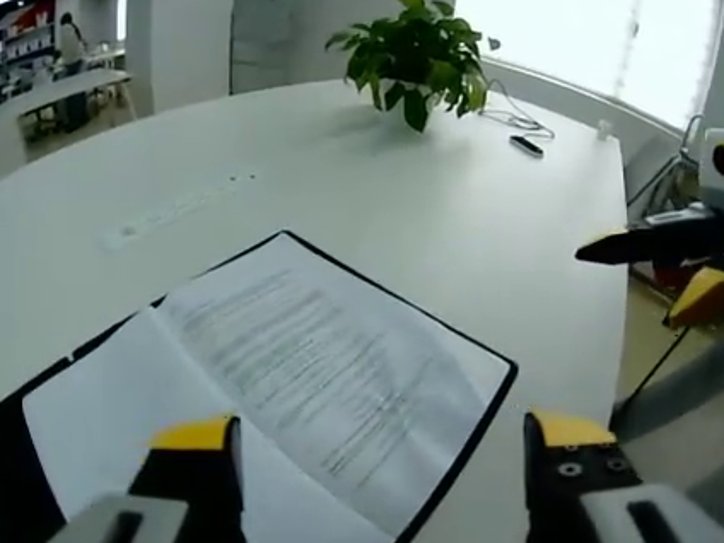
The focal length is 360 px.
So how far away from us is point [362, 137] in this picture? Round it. 30 in
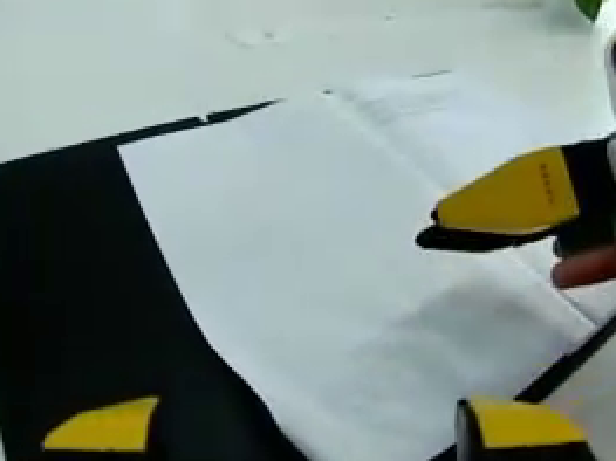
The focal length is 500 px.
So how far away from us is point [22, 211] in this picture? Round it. 11 in
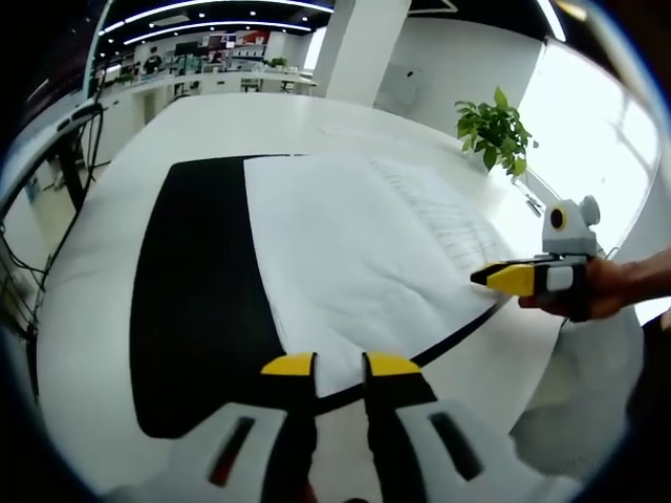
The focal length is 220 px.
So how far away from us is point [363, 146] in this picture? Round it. 17 in
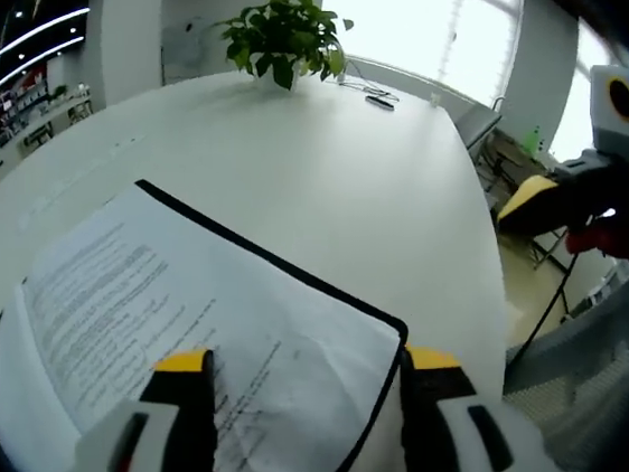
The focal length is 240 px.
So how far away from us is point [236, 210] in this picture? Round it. 8 in
